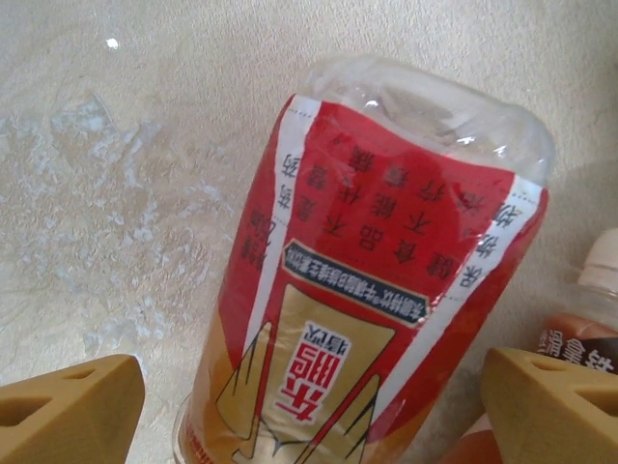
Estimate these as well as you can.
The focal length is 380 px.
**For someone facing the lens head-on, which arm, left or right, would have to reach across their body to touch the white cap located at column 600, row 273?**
right

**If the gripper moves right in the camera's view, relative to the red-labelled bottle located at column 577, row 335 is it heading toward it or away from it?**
toward it

